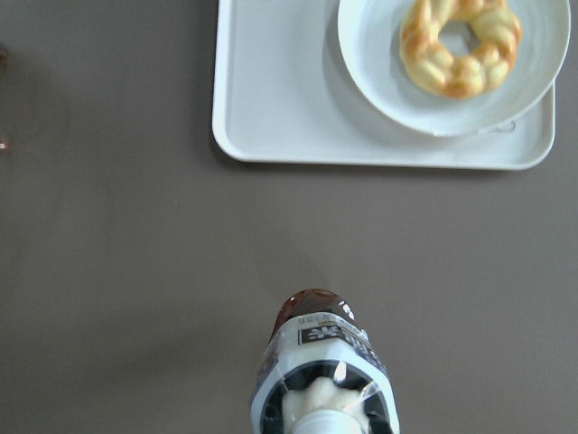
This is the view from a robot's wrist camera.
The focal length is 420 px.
**Question:** Say the depth of the surface at (164, 255). No need to be exact. Answer in a sentence.
**Answer:** The camera is 39 centimetres from the surface at (164, 255).

**Question:** Need depth of the surface at (24, 35) from the camera. No need to be exact. Answer in a sentence.
**Answer:** It's about 42 centimetres away.

**Question:** What depth would a depth sensor at the camera report for the surface at (489, 221)? No need to be exact. Tell me briefly.
**Answer:** 38 centimetres, roughly.

**Question:** Could you estimate how far the surface at (18, 80) is from the camera? No need to be exact. Answer in a sentence.
**Answer:** The camera is 42 centimetres from the surface at (18, 80).

**Question:** does the surface at (63, 116) sit further than 59 centimetres away from the lens
True or false?
**Answer:** False.

**Question:** Judge whether the surface at (163, 398) lies more than 20 centimetres away from the camera. True or false?
**Answer:** True.

**Question:** how far between the surface at (164, 255) and the surface at (24, 35)
No need to be exact. Answer in a sentence.
**Answer:** They're about 27 centimetres apart.

